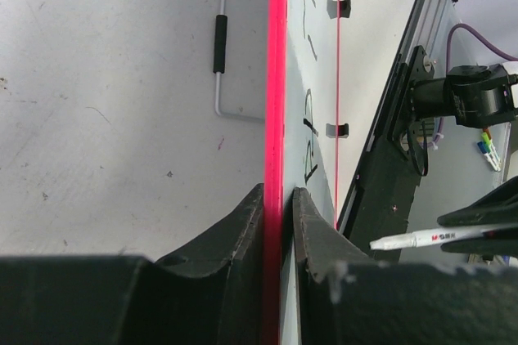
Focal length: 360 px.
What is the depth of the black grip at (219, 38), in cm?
33.4
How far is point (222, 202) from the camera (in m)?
0.324
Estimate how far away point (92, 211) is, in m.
0.247
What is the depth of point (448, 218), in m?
0.242
